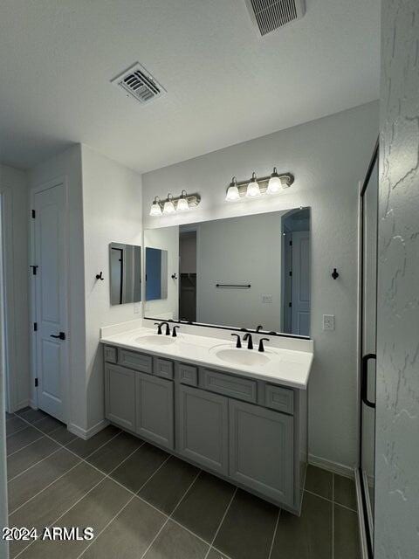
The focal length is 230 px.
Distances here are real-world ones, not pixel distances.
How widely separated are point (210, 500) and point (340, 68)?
2709mm

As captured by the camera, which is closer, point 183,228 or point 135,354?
point 135,354

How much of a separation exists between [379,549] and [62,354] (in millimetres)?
2506

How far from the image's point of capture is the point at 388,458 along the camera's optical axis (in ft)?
1.41

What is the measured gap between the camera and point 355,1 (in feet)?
3.29

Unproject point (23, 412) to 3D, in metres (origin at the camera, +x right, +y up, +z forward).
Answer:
(-1.97, -1.41, 2.48)

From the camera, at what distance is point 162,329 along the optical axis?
250 centimetres

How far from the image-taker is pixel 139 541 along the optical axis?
1279 millimetres

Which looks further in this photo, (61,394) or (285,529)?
(61,394)

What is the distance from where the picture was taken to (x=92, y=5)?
1.02m

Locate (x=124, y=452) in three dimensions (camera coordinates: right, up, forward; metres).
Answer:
(-0.70, -1.42, 1.92)

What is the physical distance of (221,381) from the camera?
5.17 ft

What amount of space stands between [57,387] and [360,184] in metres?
3.16

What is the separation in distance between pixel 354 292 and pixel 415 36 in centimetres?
158

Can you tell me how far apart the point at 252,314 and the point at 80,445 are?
6.08 feet

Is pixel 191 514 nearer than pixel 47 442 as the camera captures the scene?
Yes

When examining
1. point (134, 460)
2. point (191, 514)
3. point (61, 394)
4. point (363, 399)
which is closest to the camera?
point (363, 399)

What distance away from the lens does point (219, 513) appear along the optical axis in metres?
1.42

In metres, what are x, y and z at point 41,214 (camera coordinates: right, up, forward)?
(-1.74, 0.67, 2.43)

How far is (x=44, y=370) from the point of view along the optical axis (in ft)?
8.05

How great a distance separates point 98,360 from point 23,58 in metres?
2.15

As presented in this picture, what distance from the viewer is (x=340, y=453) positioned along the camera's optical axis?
1.69 meters

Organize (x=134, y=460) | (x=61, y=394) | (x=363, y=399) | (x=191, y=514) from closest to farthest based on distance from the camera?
1. (x=363, y=399)
2. (x=191, y=514)
3. (x=134, y=460)
4. (x=61, y=394)
